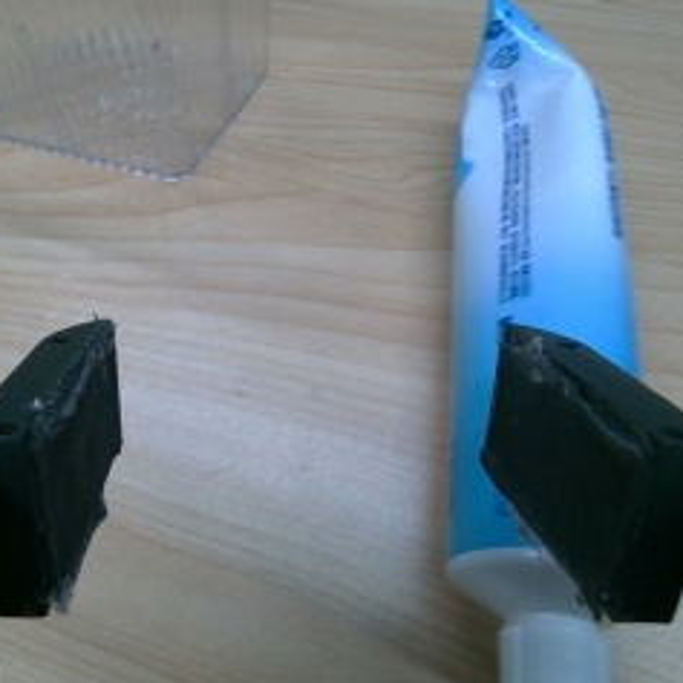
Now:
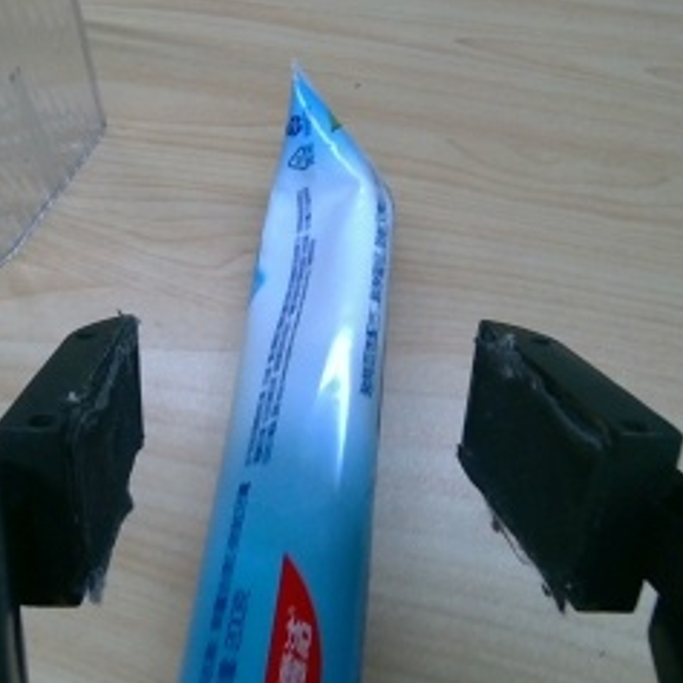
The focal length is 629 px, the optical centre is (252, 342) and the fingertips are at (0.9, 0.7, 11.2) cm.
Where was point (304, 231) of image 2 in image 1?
[512, 121]
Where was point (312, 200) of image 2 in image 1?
[518, 93]
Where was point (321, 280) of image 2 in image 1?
[545, 154]
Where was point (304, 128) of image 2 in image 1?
[505, 30]
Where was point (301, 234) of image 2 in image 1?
[509, 124]
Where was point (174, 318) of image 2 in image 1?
[362, 222]
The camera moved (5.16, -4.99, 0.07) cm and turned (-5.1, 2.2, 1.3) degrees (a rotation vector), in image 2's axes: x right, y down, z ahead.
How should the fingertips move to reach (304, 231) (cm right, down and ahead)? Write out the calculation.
Same point in image 1: (512, 121)
Lens distortion: small
Without the rotation = (512, 121) rotated by (5.1, -2.2, -1.3) degrees = (487, 54)
Disparity in x = 487 - 304 = 183 px
Pixels from centre = 487 - 252 = 235 px
Depth = (focal length × move right - pixels from centre × move ahead) / disparity = (629 × 5.16 - 235 × 0.07) / 183 = (3245.64 - 16.45) / 183 = 3229.19 / 183 = 17.6 cm
Right of the camera = (x - centre x) × depth / focal length = (304 - 252) × 17.6 / 629 = 1.5 cm
Down from the camera = (y - centre y) × depth / focal length = (231 - 342) × 17.6 / 629 = -3.1 cm
From the fingertips = (right, down, depth) - fingertips = (1.5, -3.1, 17.6) - (0.9, 0.7, 11.2) = (0.6, -3.8, 6.4) cm
Between the fingers? no
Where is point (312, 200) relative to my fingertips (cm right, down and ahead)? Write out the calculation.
Same point in image 1: (518, 93)
Lens distortion: small
Without the rotation = (518, 93) rotated by (5.1, -2.2, -1.3) degrees = (494, 24)
Disparity in x = 494 - 312 = 182 px
Pixels from centre = 494 - 252 = 242 px
Depth = (focal length × move right - pixels from centre × move ahead) / disparity = (629 × 5.16 - 242 × 0.07) / 182 = (3245.64 - 16.94) / 182 = 3228.7 / 182 = 17.7 cm
Right of the camera = (x - centre x) × depth / focal length = (312 - 252) × 17.7 / 629 = 1.7 cm
Down from the camera = (y - centre y) × depth / focal length = (200 - 342) × 17.7 / 629 = -4.0 cm
From the fingertips = (right, down, depth) - fingertips = (1.7, -4.0, 17.7) - (0.9, 0.7, 11.2) = (0.8, -4.7, 6.5) cm
Between the fingers? no
